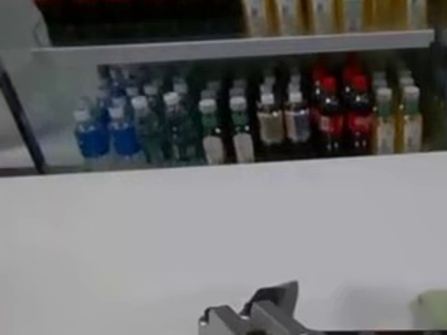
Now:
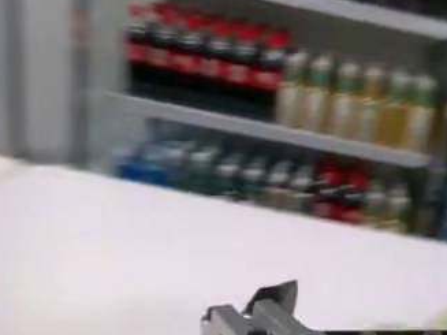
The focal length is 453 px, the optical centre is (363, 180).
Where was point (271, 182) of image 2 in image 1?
[261, 106]
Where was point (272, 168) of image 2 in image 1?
[259, 89]
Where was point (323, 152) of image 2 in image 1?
[311, 56]
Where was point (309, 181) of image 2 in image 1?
[303, 94]
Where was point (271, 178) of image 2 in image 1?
[259, 101]
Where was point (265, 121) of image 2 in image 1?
[234, 35]
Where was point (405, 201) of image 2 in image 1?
[416, 91]
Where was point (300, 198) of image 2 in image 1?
[298, 117]
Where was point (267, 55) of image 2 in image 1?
out of view
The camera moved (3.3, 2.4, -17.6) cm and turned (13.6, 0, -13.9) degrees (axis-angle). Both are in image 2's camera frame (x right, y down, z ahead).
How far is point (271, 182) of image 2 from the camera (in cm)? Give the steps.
In image 1: (261, 106)
Lens distortion: small
With the camera's turn undone = (261, 106) rotated by (-13.6, 0, 13.9) degrees = (270, 191)
Disparity in y = 191 − 182 = 9 px, too small to triangulate
Depth ≈ 129.9 cm
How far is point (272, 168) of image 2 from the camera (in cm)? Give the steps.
In image 1: (259, 89)
Lens distortion: small
With the camera's turn undone = (259, 89) rotated by (-13.6, 0, 13.9) degrees = (273, 175)
Disparity in y = 175 − 168 = 7 px, too small to triangulate
Depth ≈ 136.3 cm
